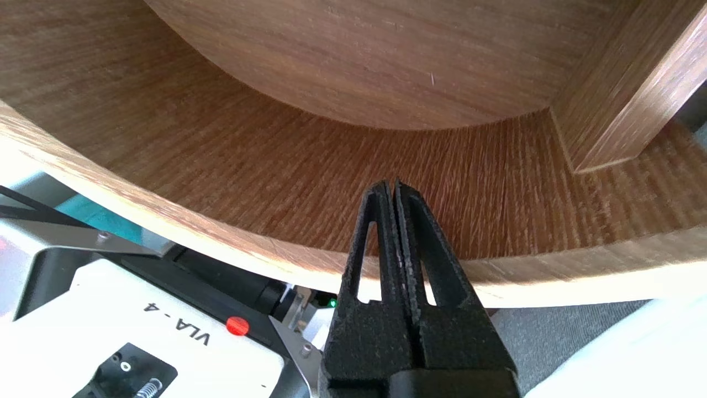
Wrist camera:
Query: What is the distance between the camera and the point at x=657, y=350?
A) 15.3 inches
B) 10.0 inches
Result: A) 15.3 inches
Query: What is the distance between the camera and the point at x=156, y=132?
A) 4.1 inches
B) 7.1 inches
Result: B) 7.1 inches
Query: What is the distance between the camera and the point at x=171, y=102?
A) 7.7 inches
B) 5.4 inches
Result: A) 7.7 inches
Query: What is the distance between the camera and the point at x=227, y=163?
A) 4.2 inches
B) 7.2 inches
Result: B) 7.2 inches
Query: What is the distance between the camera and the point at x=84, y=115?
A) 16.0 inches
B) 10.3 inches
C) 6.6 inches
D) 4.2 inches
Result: C) 6.6 inches
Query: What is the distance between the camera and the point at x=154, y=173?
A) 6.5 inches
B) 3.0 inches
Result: A) 6.5 inches
